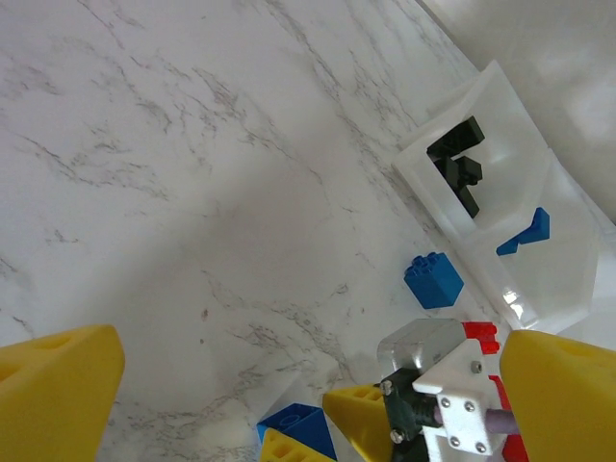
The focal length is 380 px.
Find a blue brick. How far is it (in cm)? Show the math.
Pixel: (537, 235)
Edges: (529, 242), (548, 216)
Size in pixels = √((548 − 529)² + (242 − 216)²) = 32 px
Real size ≈ 3.5 cm
Depth = focal length × real size ÷ size in pixels = 380 × 3.5 ÷ 32 = 41.6 cm
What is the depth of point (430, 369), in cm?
15.3
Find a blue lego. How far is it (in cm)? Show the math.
Pixel: (433, 278)
Edges: (417, 257), (451, 305)
Size in pixels = √((451 − 417)² + (305 − 257)²) = 59 px
Real size ≈ 5.2 cm
Depth = focal length × real size ÷ size in pixels = 380 × 5.2 ÷ 59 = 33.5 cm
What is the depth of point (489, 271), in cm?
37.3
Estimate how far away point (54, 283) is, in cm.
19.6
